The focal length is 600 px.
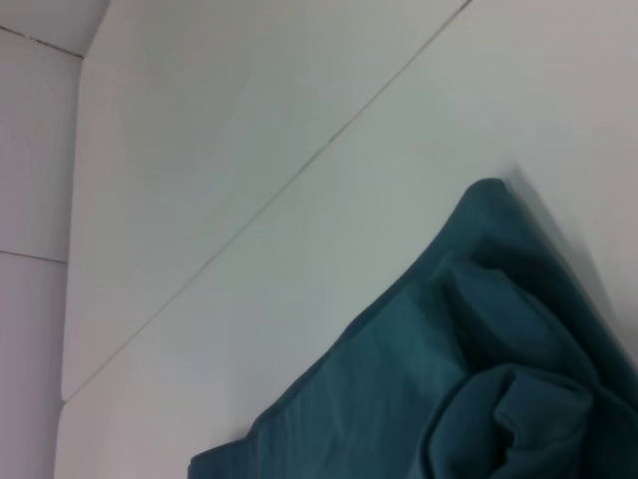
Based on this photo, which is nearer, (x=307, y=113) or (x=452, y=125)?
(x=452, y=125)

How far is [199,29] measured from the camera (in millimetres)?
612

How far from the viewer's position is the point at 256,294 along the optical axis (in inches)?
16.33

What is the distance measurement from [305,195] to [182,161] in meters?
0.23

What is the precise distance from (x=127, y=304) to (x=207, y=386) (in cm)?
22.4

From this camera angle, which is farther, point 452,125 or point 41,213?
point 41,213

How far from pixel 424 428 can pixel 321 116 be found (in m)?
0.21

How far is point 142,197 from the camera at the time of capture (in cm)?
65.9

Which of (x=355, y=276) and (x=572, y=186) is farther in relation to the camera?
(x=355, y=276)

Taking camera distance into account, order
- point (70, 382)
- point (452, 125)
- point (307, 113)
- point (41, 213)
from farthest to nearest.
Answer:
point (41, 213), point (70, 382), point (307, 113), point (452, 125)

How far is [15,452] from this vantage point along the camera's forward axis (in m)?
0.77

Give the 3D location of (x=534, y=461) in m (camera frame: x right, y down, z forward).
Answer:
(0.073, 0.076, 0.212)

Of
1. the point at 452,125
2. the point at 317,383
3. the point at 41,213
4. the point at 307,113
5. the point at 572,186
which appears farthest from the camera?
the point at 41,213

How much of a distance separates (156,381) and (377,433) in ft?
0.97

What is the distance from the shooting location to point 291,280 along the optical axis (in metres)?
0.38

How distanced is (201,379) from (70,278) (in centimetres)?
46.8

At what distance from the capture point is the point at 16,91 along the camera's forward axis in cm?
98.3

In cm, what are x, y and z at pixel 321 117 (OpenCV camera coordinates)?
(-0.2, -8.1, 39.3)

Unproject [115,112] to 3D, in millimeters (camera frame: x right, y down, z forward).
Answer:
(-281, -175, 819)

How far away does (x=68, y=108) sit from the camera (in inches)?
40.63

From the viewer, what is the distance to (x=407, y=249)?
30.2 cm

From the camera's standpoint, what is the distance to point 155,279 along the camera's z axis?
58.0cm

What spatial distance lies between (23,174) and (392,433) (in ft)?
2.75
